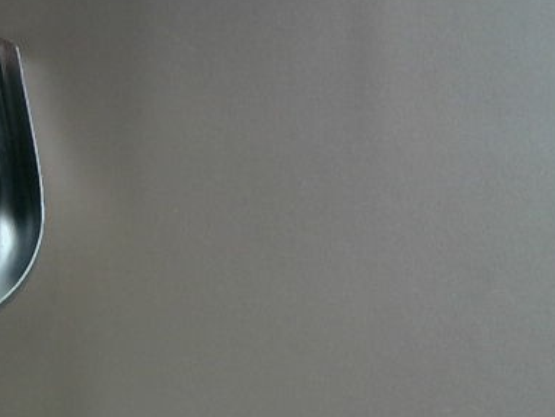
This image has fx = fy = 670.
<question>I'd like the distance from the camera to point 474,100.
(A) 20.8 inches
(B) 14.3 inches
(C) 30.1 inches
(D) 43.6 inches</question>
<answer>B</answer>
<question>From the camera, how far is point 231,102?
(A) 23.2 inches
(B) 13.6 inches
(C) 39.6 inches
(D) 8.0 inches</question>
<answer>B</answer>
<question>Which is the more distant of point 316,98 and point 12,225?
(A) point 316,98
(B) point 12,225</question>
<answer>A</answer>
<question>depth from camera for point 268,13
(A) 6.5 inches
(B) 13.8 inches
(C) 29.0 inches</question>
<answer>B</answer>
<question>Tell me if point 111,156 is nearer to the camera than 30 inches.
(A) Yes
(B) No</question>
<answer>A</answer>
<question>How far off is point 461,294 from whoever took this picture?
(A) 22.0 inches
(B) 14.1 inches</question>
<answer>B</answer>
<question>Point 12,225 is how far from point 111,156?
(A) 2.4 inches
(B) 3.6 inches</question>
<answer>A</answer>
